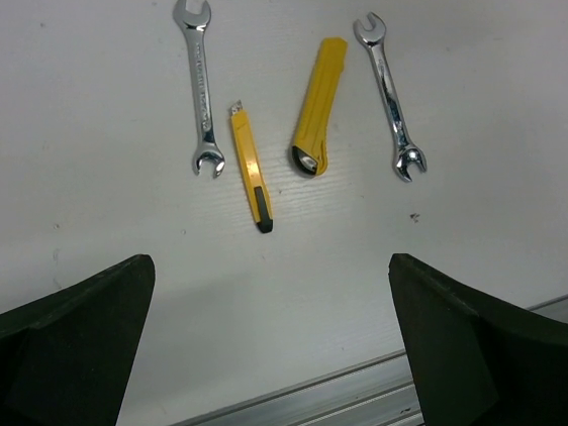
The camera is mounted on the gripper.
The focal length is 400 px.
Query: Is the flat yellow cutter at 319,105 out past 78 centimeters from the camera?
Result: Nope
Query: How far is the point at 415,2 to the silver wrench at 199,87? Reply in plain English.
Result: Somewhere around 22.3 centimeters.
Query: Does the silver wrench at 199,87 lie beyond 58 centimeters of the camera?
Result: Nope
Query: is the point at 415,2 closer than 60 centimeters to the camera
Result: Yep
